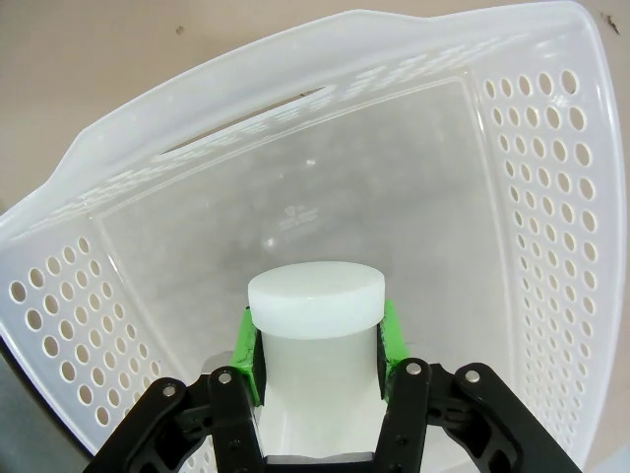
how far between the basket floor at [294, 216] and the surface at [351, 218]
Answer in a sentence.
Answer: The vector from the basket floor at [294, 216] to the surface at [351, 218] has a length of 2.5 centimetres.
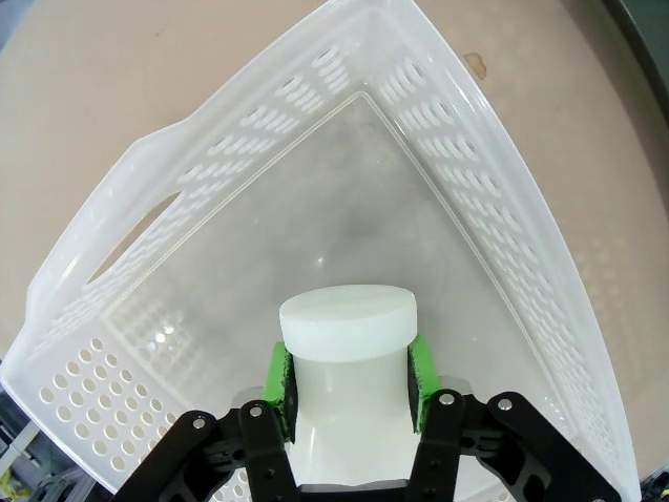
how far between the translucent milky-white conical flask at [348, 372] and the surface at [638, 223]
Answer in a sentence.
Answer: The vector from the translucent milky-white conical flask at [348, 372] to the surface at [638, 223] has a length of 16.9 centimetres.
